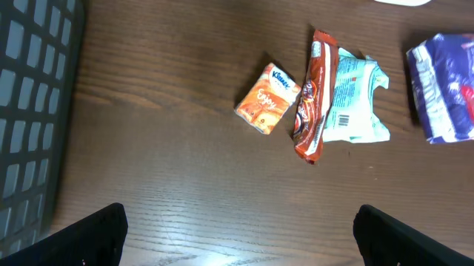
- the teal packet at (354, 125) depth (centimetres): 29.4
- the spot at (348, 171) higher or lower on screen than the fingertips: higher
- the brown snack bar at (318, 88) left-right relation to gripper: right
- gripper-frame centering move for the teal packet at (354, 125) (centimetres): right by 14.2, down by 4.9
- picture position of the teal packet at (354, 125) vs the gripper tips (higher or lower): higher
